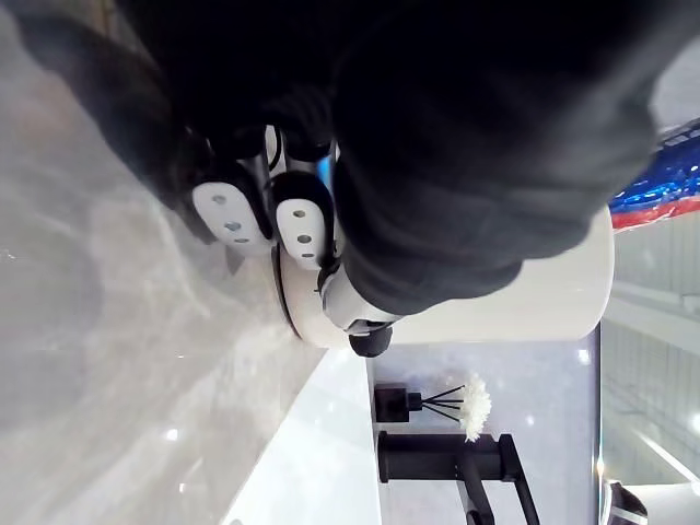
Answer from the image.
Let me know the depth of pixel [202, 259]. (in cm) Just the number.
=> 8.1
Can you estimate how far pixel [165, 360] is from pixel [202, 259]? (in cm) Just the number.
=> 2.7
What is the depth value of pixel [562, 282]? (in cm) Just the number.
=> 12.3
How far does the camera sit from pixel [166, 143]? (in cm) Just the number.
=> 7.4
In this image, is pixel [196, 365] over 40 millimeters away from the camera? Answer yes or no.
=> yes
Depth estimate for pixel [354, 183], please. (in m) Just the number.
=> 0.061
